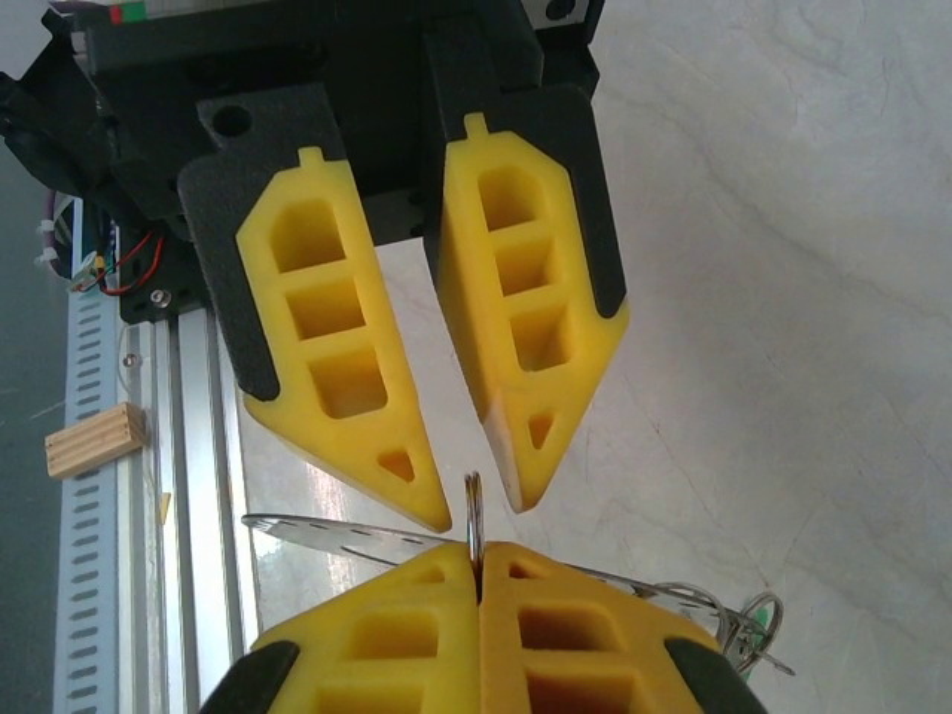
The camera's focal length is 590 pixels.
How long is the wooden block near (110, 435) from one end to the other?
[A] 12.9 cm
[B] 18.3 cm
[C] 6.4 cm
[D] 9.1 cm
C

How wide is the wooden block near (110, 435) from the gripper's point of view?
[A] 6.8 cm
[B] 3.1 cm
B

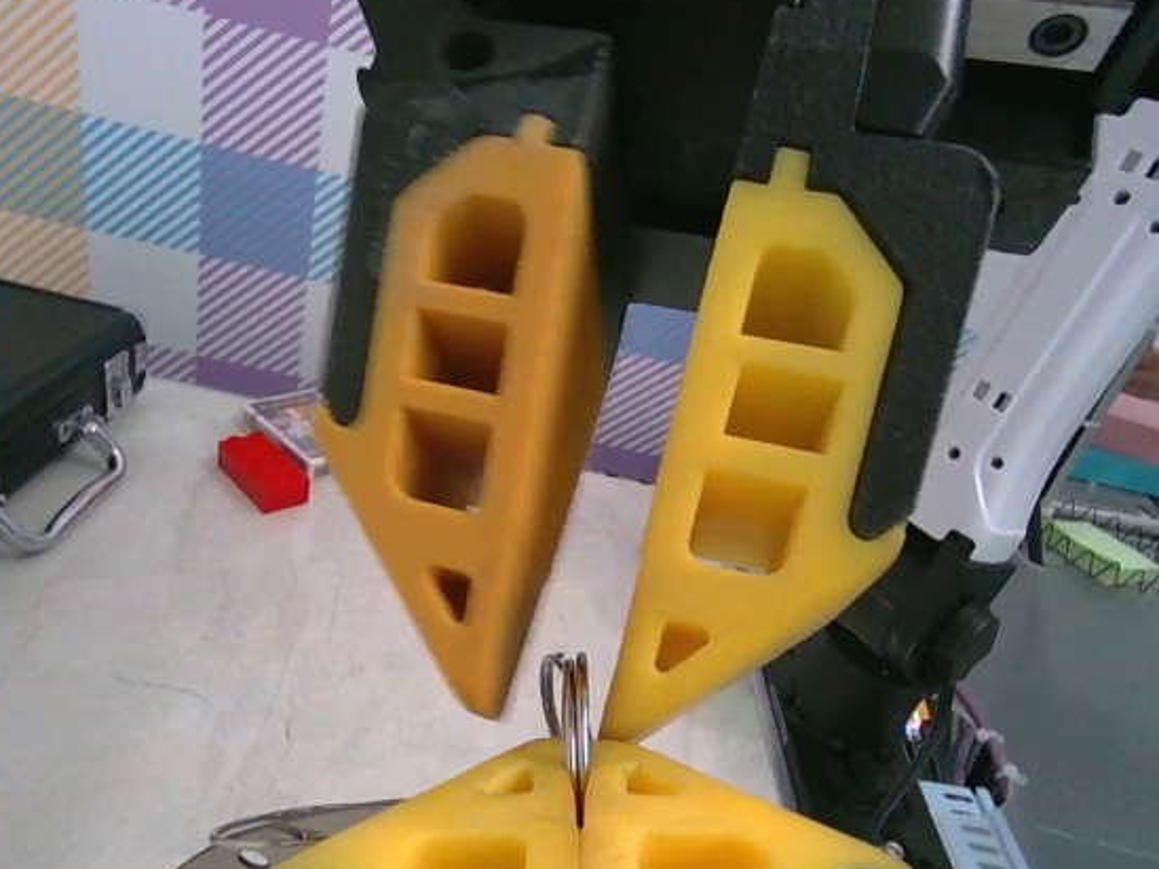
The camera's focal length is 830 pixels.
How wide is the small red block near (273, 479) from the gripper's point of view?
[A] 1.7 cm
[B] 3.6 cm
B

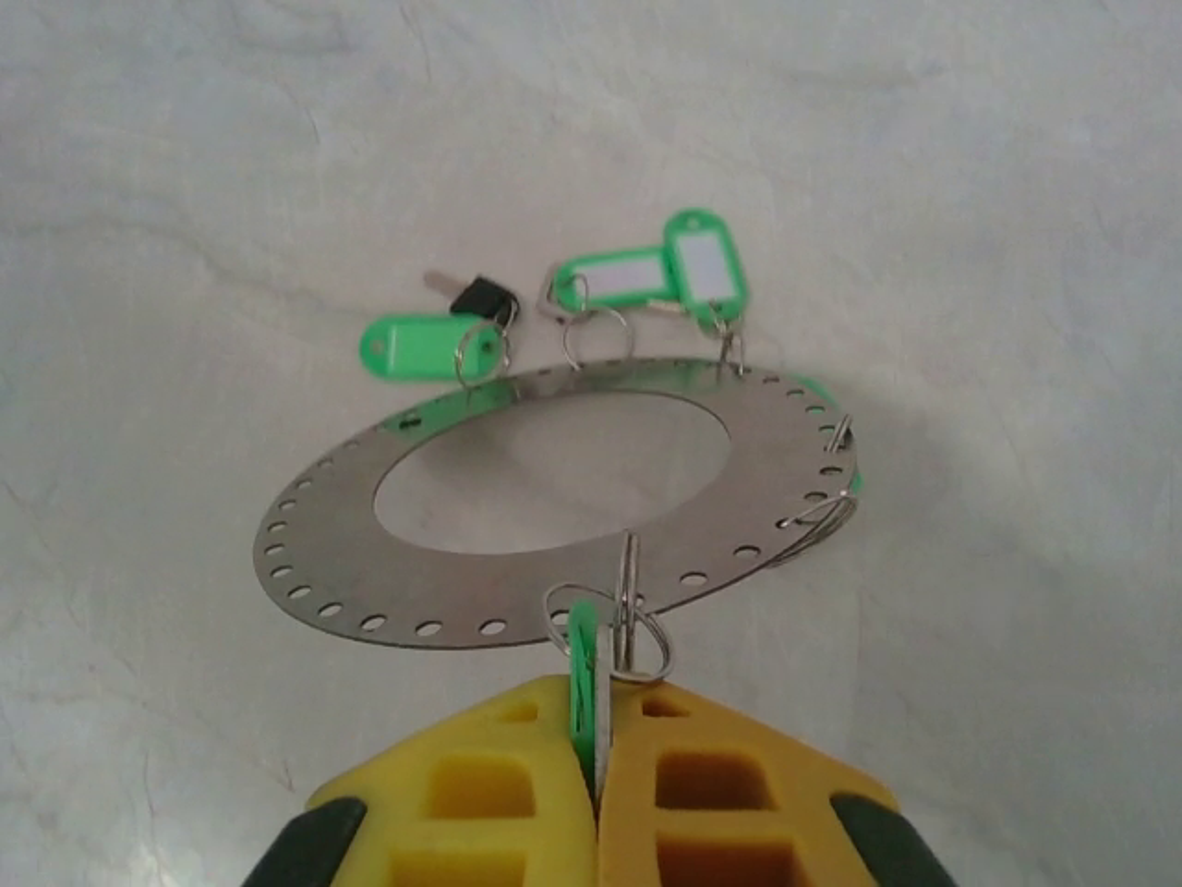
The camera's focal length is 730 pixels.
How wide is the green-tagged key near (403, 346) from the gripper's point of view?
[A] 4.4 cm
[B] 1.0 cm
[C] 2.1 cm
C

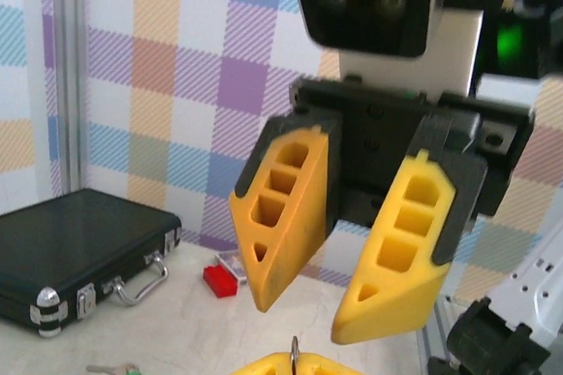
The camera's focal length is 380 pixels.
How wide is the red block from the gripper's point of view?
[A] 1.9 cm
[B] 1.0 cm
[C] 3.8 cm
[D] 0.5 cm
C

